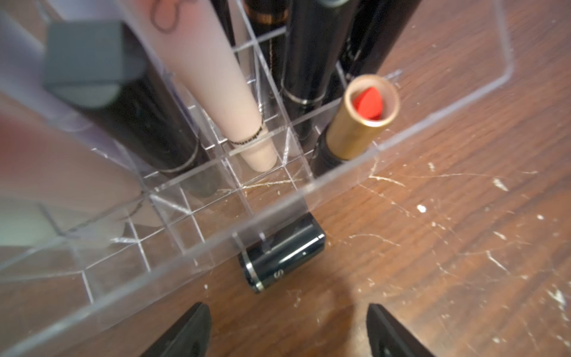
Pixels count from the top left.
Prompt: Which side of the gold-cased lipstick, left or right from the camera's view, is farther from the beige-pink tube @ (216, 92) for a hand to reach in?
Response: right

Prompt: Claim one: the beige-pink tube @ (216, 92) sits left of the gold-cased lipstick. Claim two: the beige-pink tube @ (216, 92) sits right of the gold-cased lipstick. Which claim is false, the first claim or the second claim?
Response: the second claim

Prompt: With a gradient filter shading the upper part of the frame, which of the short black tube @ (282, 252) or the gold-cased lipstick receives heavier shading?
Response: the gold-cased lipstick

